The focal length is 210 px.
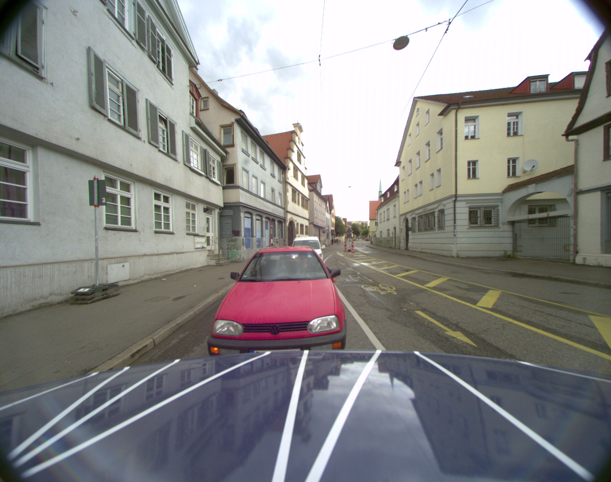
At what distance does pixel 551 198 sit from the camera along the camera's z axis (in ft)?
47.7

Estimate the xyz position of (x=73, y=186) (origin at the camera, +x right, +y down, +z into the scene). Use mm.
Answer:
(-5803, -1411, 5331)

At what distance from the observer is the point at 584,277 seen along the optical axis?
8270 millimetres

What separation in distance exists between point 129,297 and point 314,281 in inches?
216

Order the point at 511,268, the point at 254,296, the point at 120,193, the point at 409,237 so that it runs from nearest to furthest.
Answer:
the point at 254,296, the point at 120,193, the point at 511,268, the point at 409,237

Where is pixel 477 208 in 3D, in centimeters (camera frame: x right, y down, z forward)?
(1224, -251, 1539)

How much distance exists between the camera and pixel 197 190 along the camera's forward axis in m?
10.7

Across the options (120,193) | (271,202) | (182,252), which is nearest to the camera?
(120,193)

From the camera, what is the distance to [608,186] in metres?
9.40

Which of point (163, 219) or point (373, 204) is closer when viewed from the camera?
point (163, 219)

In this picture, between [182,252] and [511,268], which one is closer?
[182,252]

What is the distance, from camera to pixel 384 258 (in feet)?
58.2

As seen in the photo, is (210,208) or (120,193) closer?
(120,193)

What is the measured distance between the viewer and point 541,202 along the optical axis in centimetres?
1482

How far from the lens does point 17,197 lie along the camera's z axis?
4.55 m

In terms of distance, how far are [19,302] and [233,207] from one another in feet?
34.6

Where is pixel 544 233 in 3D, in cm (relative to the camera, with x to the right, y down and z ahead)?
(1642, -68, 1482)

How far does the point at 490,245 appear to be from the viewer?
15.3 meters

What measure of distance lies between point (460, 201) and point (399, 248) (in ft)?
42.4

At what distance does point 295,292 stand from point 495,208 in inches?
730

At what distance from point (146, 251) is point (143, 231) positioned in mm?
717

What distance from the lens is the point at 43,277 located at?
460 cm

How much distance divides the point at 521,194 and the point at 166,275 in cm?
2046
